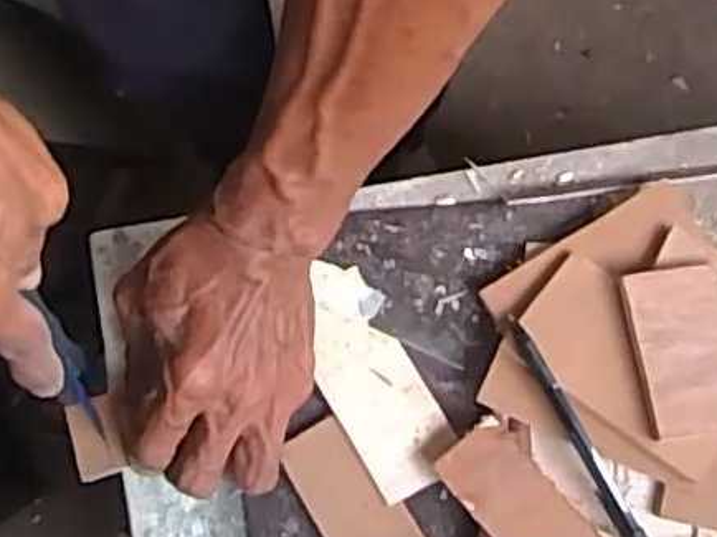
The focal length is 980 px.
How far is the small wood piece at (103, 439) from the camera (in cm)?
47.0
